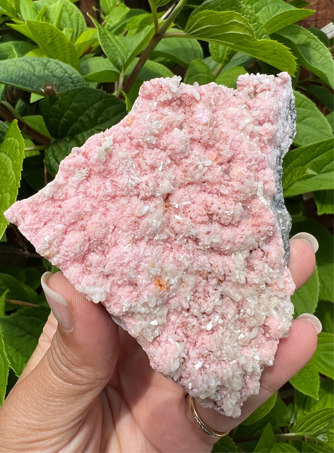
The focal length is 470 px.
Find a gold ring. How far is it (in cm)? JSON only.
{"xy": [202, 423], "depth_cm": 17.5}
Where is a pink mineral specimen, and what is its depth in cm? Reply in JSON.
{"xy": [182, 230], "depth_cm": 13.5}
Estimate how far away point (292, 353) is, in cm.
15.4
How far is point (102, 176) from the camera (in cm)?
13.2
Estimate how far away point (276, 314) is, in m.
0.14
